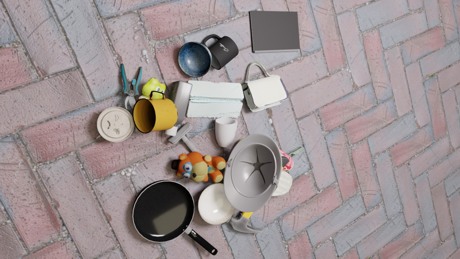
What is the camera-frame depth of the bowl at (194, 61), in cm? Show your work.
Edges: (194, 41), (194, 77)
Actual size across the line of sight ≈ 11.7 cm
Size in the image = 77 - 41 = 36 px
Focal length ≈ 330 px
Depth = focal length * actual size / size in the image = 330 * 11.7 / 36 = 107.2 cm
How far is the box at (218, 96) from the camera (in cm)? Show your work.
Edges: (189, 100), (242, 103)
Actual size across the line of sight ≈ 18.5 cm
Size in the image = sqrt((242 - 189)^2 + (103 - 100)^2) = 53 px
Depth = focal length * actual size / size in the image = 330 * 18.5 / 53 = 115.2 cm
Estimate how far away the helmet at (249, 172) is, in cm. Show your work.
Edges: (253, 133), (253, 211)
Actual size across the line of sight ≈ 26.7 cm
Size in the image = 211 - 133 = 78 px
Depth = focal length * actual size / size in the image = 330 * 26.7 / 78 = 113.0 cm
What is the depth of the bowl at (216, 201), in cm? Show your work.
Edges: (206, 187), (223, 223)
Actual size across the line of sight ≈ 13.9 cm
Size in the image = sqrt((223 - 206)^2 + (223 - 187)^2) = 40 px
Depth = focal length * actual size / size in the image = 330 * 13.9 / 40 = 114.7 cm
